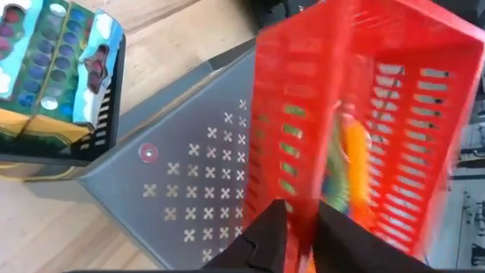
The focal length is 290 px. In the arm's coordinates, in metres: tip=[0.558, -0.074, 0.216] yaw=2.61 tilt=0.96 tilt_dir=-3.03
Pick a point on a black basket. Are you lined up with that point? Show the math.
Black basket: pixel (20, 151)
Going straight down, the gripper lands at: (199, 208)
Gap right in the picture ≈ -0.064 m
Gap up in the picture ≈ 0.036 m
Picture right, in the arm's axes = (cos(yaw), sin(yaw)) = (cos(2.61), sin(2.61)) = (-0.862, 0.507)
Picture up, in the arm's axes = (-sin(yaw), cos(yaw)) = (-0.507, -0.862)
Move = gap right * picture right + gap up * picture up = -0.064 * (-0.862, 0.507) + 0.036 * (-0.507, -0.862) = (0.037, -0.063) m
New position = tip + move = (0.558, -0.074) + (0.037, -0.063) = (0.595, -0.137) m
Length of the move = sqrt(0.037^2 + (-0.063)^2) = 0.073 m
Lined up (within 0.02 m)? 0.073 >= 0.02, so no
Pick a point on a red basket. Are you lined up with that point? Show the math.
Red basket: pixel (384, 54)
Going straight down, the gripper lands at: (199, 208)
Gap right in the picture ≈ 0.071 m
Gap up in the picture ≈ 0.090 m
Picture right, in the arm's axes = (cos(yaw), sin(yaw)) = (cos(2.61), sin(2.61)) = (-0.862, 0.507)
Picture up, in the arm's axes = (-sin(yaw), cos(yaw)) = (-0.507, -0.862)
Move = gap right * picture right + gap up * picture up = 0.071 * (-0.862, 0.507) + 0.090 * (-0.507, -0.862) = (-0.107, -0.042) m
New position = tip + move = (0.558, -0.074) + (-0.107, -0.042) = (0.451, -0.116) m
Length of the move = sqrt((-0.107)^2 + (-0.042)^2) = 0.115 m
Lined up (within 0.02 m)? 0.115 >= 0.02, so no
